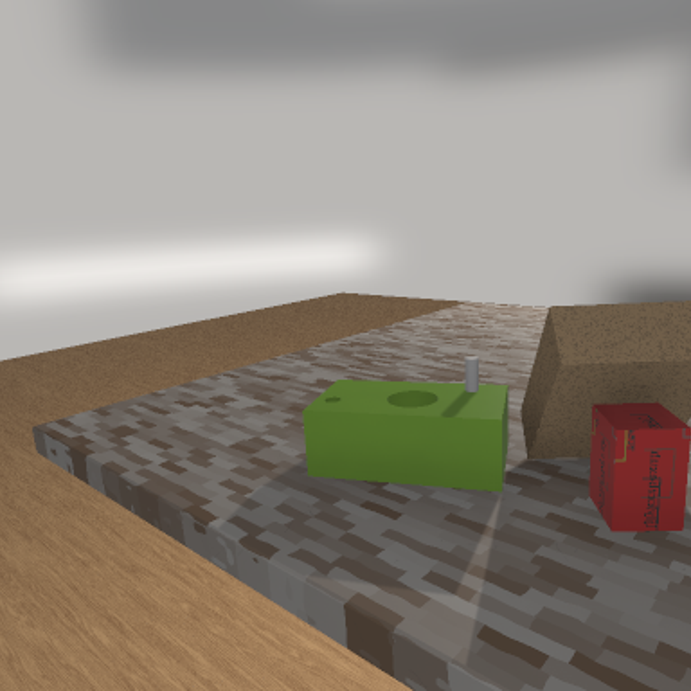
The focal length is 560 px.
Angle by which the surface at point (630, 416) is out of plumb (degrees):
90 degrees
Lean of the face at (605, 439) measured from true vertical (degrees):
0 degrees
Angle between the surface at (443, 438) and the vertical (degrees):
0 degrees
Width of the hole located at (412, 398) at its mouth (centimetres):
3.9 cm
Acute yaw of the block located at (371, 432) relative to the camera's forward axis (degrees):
71 degrees
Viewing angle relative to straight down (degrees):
77 degrees
